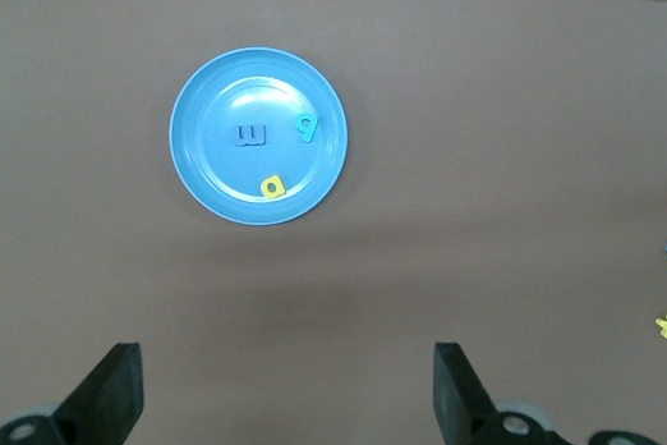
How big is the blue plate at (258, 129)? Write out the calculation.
Physical size ≈ 19.6 cm
Edge pixels: (258, 47), (258, 224)
Apparent size = 224 - 47 = 177 px
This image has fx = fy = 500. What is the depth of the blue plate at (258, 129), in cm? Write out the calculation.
Distance from the camera = focal length * physical size / apparent size = 500 * 19.6 / 177 = 55.4 cm
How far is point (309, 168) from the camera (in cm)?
57.0
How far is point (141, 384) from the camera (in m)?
0.155
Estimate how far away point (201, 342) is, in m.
0.598
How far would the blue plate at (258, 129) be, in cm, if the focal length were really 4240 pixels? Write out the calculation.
Distance from the camera = focal length * physical size / apparent size = 4240 * 19.6 / 177 = 469.5 cm
